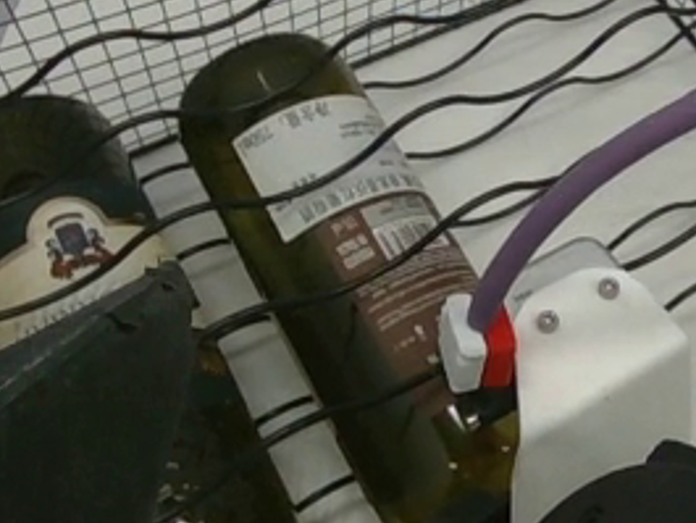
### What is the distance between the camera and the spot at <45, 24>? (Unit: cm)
53.2 cm

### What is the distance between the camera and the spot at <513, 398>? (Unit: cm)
26.0 cm

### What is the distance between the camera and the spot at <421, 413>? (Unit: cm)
35.5 cm

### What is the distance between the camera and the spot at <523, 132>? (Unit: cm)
49.4 cm

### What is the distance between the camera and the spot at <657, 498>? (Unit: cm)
18.5 cm

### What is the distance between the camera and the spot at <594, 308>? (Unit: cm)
25.9 cm

